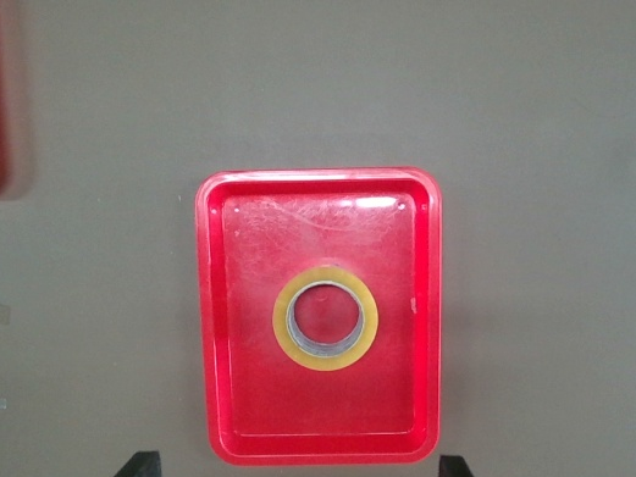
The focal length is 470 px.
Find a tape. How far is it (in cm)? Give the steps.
Position in the image: (314, 354)
Edges: (272, 318), (377, 318)
Apparent size = 377 - 272 = 105 px
Actual size ~ 11.1 cm
Distance = focal length * actual size / apparent size = 470 * 11.1 / 105 = 49.7 cm
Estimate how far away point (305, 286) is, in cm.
49.6
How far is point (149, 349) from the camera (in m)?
0.560
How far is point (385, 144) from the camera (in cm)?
52.7
